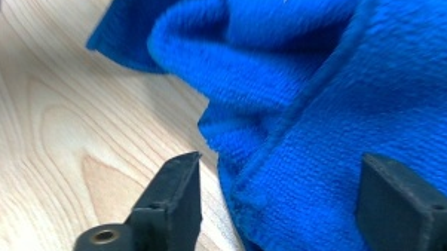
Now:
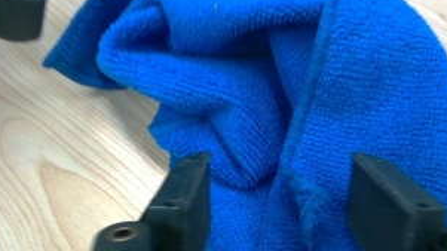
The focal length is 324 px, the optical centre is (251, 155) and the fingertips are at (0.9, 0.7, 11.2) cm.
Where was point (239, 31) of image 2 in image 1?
[310, 27]
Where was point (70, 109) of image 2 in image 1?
[112, 98]
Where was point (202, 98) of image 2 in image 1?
[256, 101]
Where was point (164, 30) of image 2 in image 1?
[222, 21]
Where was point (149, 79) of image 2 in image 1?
[201, 75]
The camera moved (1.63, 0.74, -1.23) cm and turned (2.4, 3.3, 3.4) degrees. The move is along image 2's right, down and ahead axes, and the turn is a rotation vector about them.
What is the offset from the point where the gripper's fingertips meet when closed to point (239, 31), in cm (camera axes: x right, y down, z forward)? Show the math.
In image 1: (310, 27)
Lens distortion: small
Corrected for the turn = (310, 27) rotated by (-2.4, -3.3, -3.4) degrees = (283, 41)
Parallax in x = 283 - 239 = 44 px
Pixels from centre = 283 - 251 = 32 px
Depth = (focal length * move right - pixels from centre * move ahead) / parallax = (324 * 1.63 - 32 * (-1.23)) / 44 = (528.12 - (-39.36)) / 44 = 567.48 / 44 = 12.9 cm
Right of the camera = (x - centre x) * depth / focal length = (239 - 251) * 12.9 / 324 = -0.5 cm
Down from the camera = (y - centre y) * depth / focal length = (31 - 155) * 12.9 / 324 = -4.9 cm
Offset = (right, down, depth) - fingertips = (-0.5, -4.9, 12.9) - (0.9, 0.7, 11.2) = (-1.4, -5.6, 1.7) cm
Is that point where the fingertips would close? no
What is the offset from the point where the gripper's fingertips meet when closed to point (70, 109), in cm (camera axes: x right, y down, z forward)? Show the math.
In image 1: (112, 98)
Lens distortion: small, but the parallax is too slight for a reliable depth
Depth ≈ 17.6 cm
Right of the camera = (x - centre x) * depth / focal length = (70 - 251) * 17.6 / 324 = -9.8 cm
Down from the camera = (y - centre y) * depth / focal length = (109 - 155) * 17.6 / 324 = -2.5 cm
Offset = (right, down, depth) - fingertips = (-9.8, -2.5, 17.6) - (0.9, 0.7, 11.2) = (-10.7, -3.2, 6.4) cm
Is that point where the fingertips would close? no
